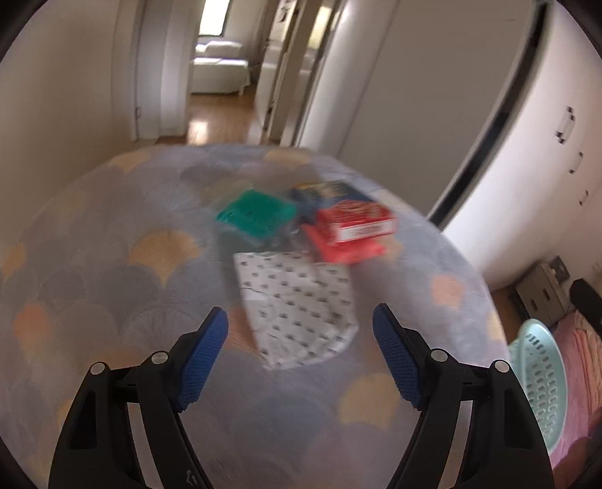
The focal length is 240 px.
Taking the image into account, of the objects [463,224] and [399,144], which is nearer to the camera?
[463,224]

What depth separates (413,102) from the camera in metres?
0.514

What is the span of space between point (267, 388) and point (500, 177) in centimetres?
58.2

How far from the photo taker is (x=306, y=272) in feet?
0.556

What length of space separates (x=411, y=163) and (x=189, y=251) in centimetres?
57.8

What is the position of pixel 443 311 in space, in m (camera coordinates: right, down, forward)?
(0.138, 0.064, 0.193)

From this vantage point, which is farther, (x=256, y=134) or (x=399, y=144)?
(x=256, y=134)

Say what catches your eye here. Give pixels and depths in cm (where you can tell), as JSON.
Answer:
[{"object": "dotted white wrapper", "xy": [298, 302], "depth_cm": 15.3}, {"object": "grey bedside cabinet", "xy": [544, 290]}, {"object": "patterned bedcover", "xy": [109, 294], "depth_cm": 12.8}, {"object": "white sofa", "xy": [219, 69], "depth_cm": 242.3}, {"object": "pink bedspread", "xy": [587, 363]}]

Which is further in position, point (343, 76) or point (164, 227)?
point (343, 76)

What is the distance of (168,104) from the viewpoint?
1.518 metres

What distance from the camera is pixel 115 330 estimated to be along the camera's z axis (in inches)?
4.49

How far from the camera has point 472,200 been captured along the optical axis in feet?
1.354

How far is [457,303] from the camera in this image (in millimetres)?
204

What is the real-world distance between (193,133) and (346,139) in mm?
1658

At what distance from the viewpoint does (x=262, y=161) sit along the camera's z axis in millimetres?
264

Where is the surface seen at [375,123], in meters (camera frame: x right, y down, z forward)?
(0.249, -0.408, 0.698)

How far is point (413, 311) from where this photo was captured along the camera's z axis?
18.5 centimetres

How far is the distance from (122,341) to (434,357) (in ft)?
0.563
